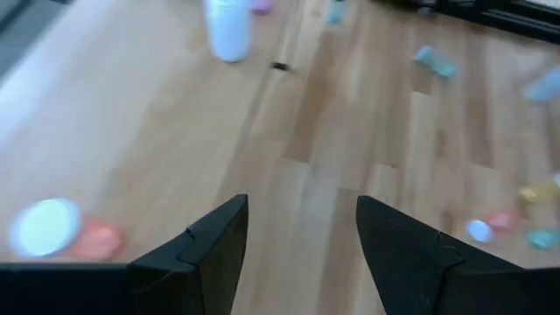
Gripper-to-white cap at (47,223) alignment offset, please. Report lengths in inches. Tell me briefly.
Just 4.7 inches left and 0.7 inches down.

How far past the fingertips, in the pointing direction, is the white bottle in inches? Tell me briefly.
Roughly 5.9 inches ahead of the tips.

Is the white bottle on the gripper's right or left side? Tell me briefly.
My answer: left.

Along the tool's up/down axis, how far is the white bottle from the gripper's pointing line in inches? Tell me briefly.
Looks like 3.2 inches up.

The white cap at (47,223): still ahead of the fingertips after they advance 1 inch in the direction they face? True or false?
false

